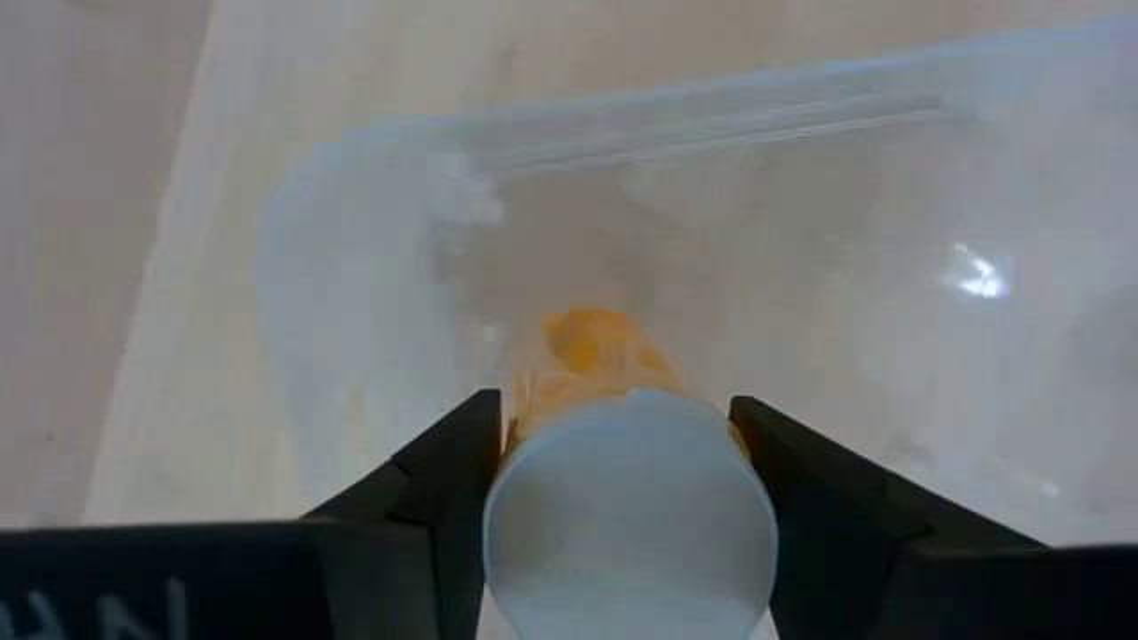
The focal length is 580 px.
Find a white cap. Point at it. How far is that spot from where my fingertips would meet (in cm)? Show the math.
Where the fingertips would meet: at (627, 426), depth ≈ 11.0 cm
White cap: at (633, 521), depth ≈ 7.9 cm
Ahead = object depth - fingertip depth = 7.9 - 11.0 = -3.1 cm
Right of the fingertips ≈ -0.2 cm
Down from the fingertips ≈ 0.8 cm
Total distance = √(ahead² + right² + down²) = √((-3.1)² + (-0.2)² + 0.8²) = 3.2 cm
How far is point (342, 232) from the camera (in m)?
0.167
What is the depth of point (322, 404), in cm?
17.9
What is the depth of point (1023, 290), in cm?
18.7
